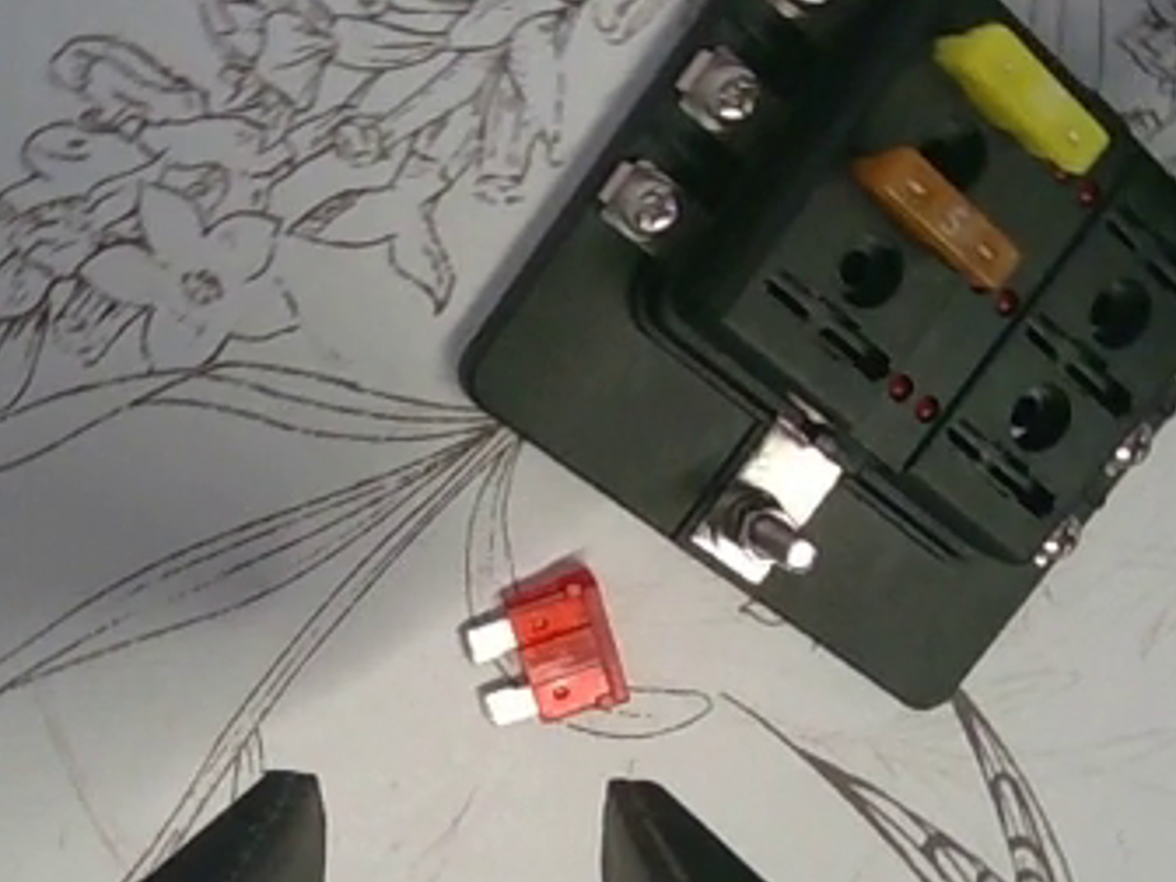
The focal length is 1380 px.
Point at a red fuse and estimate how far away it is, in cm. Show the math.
Pixel: (551, 624)
Opposite edges: (522, 585), (562, 719)
Apparent size = √((562 − 522)² + (719 − 585)²) = 140 px
Actual size ≈ 1.9 cm
Distance = focal length × actual size ÷ apparent size = 1380 × 1.9 ÷ 140 = 18.7 cm
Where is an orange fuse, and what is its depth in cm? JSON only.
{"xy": [901, 180], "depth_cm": 14.2}
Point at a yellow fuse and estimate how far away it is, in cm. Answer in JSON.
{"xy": [1016, 92], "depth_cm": 14.1}
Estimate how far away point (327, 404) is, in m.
0.167
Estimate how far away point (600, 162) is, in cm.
16.2
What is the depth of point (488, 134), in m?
0.160
